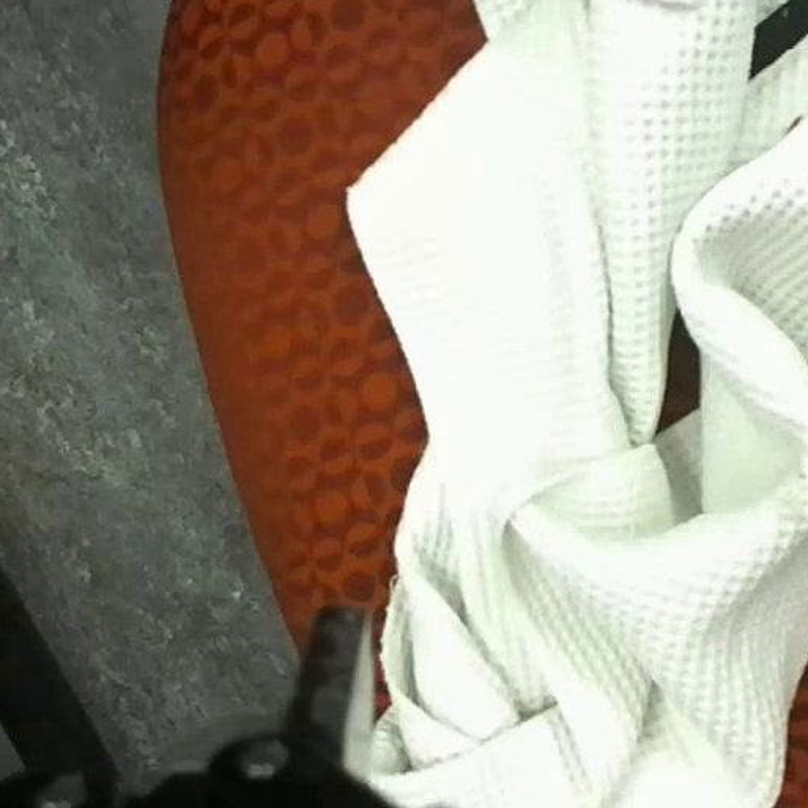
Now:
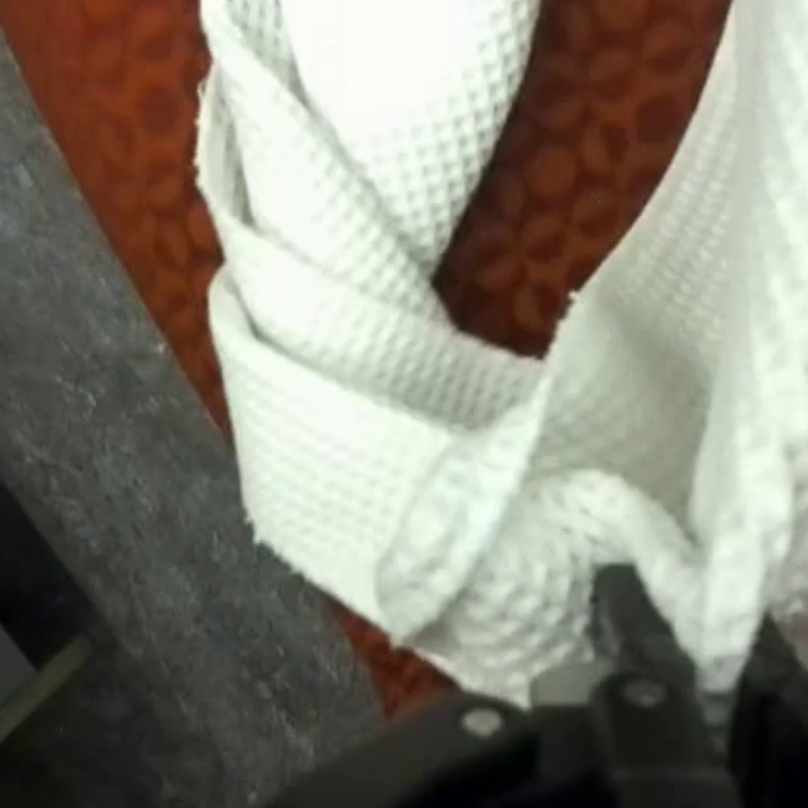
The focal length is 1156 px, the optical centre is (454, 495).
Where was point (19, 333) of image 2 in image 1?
[111, 568]
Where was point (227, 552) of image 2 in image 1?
hidden
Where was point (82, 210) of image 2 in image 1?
[183, 471]
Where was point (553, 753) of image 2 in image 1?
on the gripper
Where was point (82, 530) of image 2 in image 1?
[142, 745]
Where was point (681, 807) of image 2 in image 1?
on the gripper
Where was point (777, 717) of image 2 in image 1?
on the gripper
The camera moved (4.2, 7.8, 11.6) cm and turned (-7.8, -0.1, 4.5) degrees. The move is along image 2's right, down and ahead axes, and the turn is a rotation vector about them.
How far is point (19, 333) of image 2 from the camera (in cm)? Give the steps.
Match in image 1: (111, 568)
Lens distortion: small
With the camera's turn undone = (111, 568) rotated by (7.8, 0.1, -4.5) degrees = (114, 437)
Shift in y = 437 - 333 = 104 px
Pixels from centre = 437 - 495 = -58 px
Depth = (focal length × move down - pixels from centre × move ahead) / shift = (1156 × 7.8 - (-58) × 11.6) / 104 = (9016.8 - (-672.8)) / 104 = 9689.6 / 104 = 93.2 cm
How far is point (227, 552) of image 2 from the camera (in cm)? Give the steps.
Match in image 1: hidden, so can't triangulate
Depth by eye ≈ 98.4 cm
